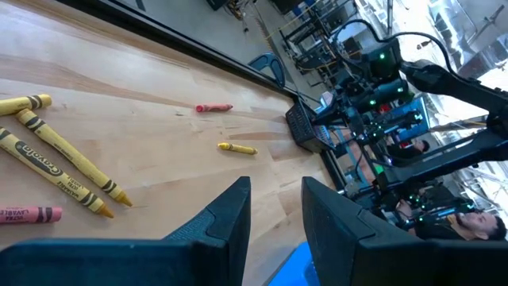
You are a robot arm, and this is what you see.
(1) Name the horizontal side of the yellow crayon at (28, 118), as seen in the picture, where the gripper is. Format: JSON
Solution: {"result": "right"}
(2) To put the pink crayon at (14, 214) at the yellow crayon at (28, 118), which way in the frame must it move? Answer with up or down. Format: JSON
Solution: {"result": "up"}
(3) Which horizontal side of the pink crayon at (14, 214) does the robot's hand occupy in the photo? Format: JSON
Solution: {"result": "right"}
